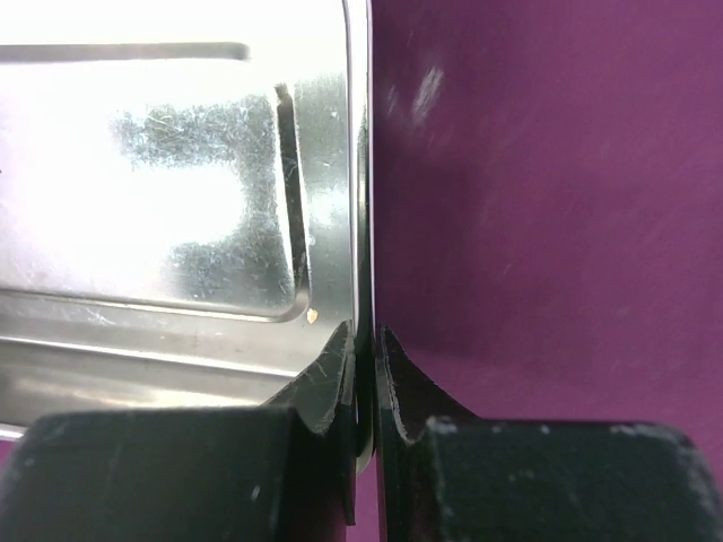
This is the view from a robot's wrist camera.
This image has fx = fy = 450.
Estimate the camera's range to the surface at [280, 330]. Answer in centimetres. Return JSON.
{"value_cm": 16}
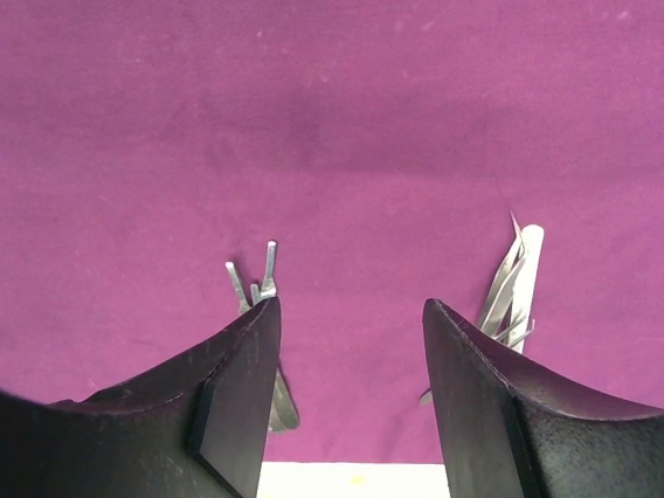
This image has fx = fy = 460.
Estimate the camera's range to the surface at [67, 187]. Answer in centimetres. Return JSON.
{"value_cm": 23}
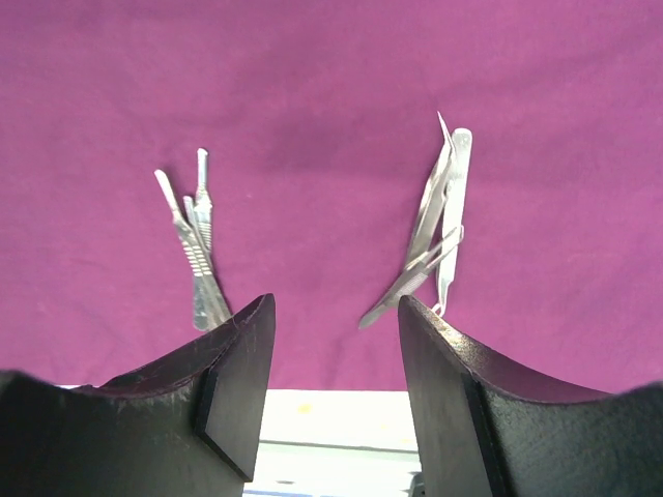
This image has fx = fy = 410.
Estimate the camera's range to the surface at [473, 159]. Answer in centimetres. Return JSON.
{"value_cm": 20}
